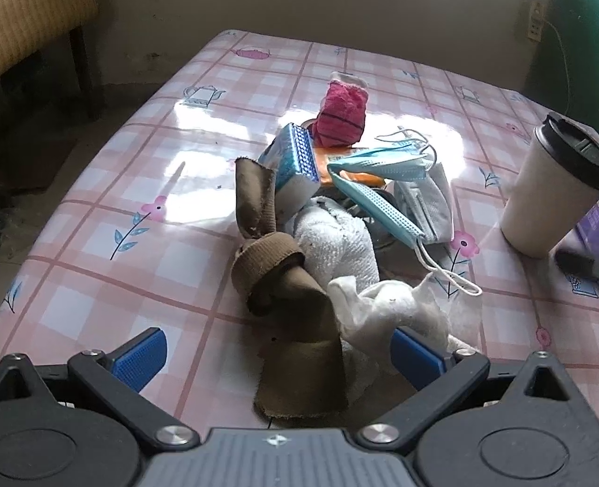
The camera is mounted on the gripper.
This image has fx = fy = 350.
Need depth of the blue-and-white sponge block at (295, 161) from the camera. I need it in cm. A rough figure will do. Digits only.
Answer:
25
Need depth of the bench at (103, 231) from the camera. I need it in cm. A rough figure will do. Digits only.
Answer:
25
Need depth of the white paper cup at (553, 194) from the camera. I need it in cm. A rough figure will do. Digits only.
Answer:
23
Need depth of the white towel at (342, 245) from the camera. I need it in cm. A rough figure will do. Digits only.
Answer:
21
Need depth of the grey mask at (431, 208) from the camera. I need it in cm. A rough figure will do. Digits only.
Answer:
28
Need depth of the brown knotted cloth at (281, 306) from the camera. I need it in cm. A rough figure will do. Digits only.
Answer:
21
